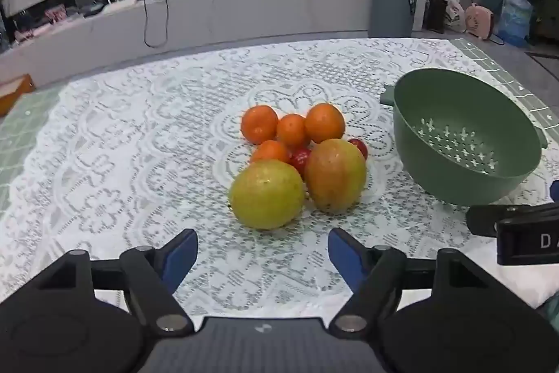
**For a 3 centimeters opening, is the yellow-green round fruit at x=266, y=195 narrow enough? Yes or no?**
No.

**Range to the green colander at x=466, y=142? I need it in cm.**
35.5 centimeters.

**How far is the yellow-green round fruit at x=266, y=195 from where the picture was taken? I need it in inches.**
10.1 inches.

